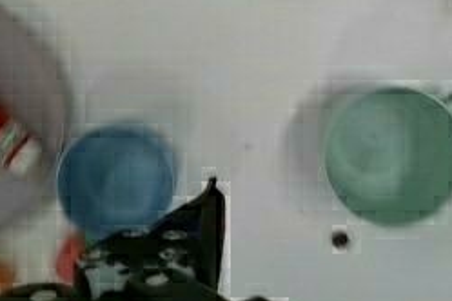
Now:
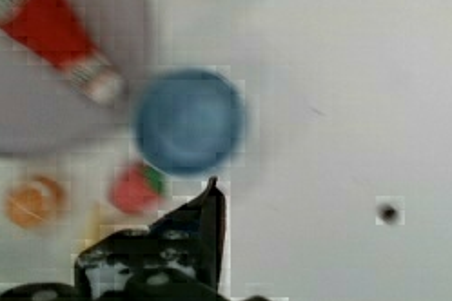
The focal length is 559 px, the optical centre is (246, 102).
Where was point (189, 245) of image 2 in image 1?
on the gripper
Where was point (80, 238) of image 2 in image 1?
hidden
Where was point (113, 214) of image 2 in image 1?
hidden
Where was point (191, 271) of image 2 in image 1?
on the gripper
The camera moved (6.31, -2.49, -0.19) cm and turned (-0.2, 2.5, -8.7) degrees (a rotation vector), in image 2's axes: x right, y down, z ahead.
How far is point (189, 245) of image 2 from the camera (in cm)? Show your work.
Match in image 1: it moves with the camera, so can't triangulate
Estimated depth ≈ 11.6 cm
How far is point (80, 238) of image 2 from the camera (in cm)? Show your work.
Match in image 1: hidden, so can't triangulate
Estimated depth ≈ 51.8 cm
